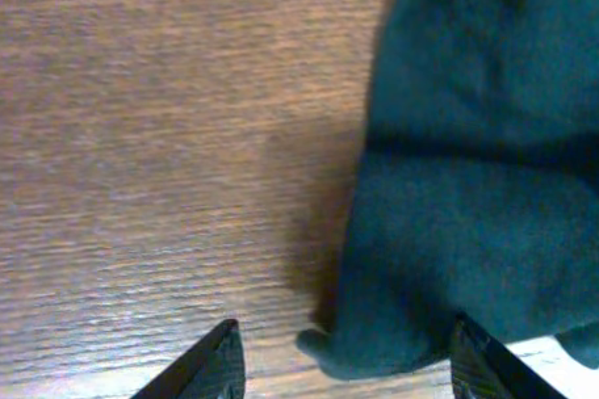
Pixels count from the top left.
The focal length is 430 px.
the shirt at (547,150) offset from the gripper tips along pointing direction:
0.031 m
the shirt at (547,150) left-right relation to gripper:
right
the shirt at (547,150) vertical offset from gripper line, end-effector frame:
up 0.034 m
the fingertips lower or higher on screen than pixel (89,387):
higher
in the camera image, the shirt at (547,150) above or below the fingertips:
above
